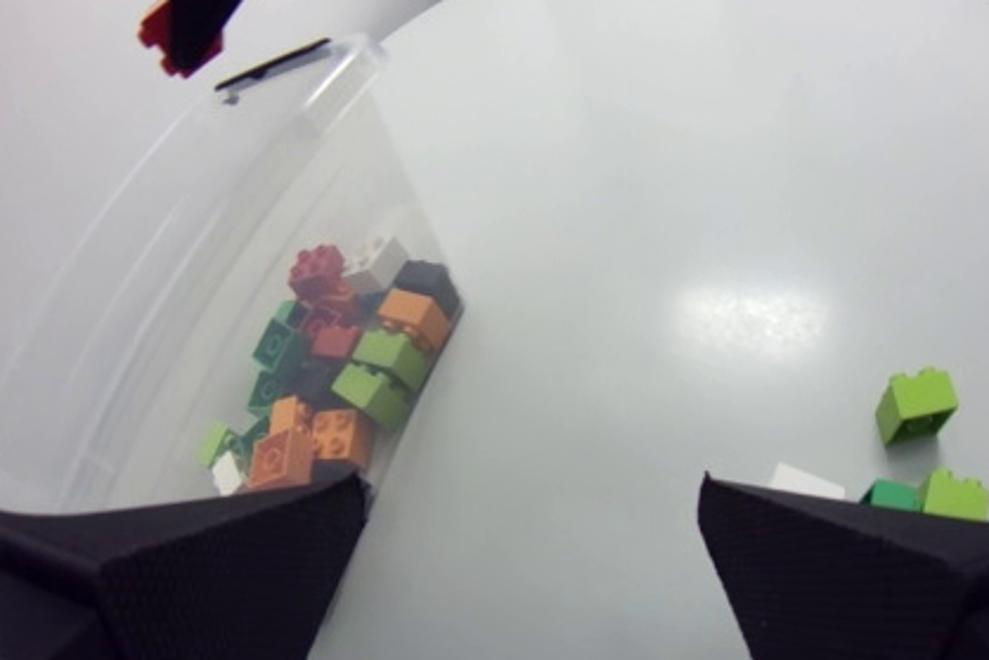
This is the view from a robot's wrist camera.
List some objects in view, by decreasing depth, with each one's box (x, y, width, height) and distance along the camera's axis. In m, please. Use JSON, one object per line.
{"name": "orange toy brick", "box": [379, 289, 71, 63], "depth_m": 0.298}
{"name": "lime green toy brick", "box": [353, 329, 75, 61], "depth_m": 0.286}
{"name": "lime green toy brick", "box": [331, 362, 78, 69], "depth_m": 0.279}
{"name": "white toy brick", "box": [343, 234, 66, 62], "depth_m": 0.259}
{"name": "orange toy brick", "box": [312, 409, 59, 59], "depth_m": 0.254}
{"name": "red toy brick", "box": [310, 324, 52, 36], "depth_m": 0.238}
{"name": "red toy brick", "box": [289, 244, 54, 56], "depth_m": 0.217}
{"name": "orange toy brick", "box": [270, 395, 42, 38], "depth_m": 0.217}
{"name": "orange toy brick", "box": [248, 428, 67, 62], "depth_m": 0.214}
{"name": "lime green toy brick", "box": [253, 319, 55, 59], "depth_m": 0.206}
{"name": "lime green toy brick", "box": [246, 371, 38, 48], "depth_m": 0.203}
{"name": "white toy brick", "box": [211, 452, 33, 45], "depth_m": 0.188}
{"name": "lime green toy brick", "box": [875, 367, 83, 78], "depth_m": 0.186}
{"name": "lime green toy brick", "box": [196, 423, 43, 45], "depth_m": 0.179}
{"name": "lime green toy brick", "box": [861, 480, 59, 31], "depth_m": 0.174}

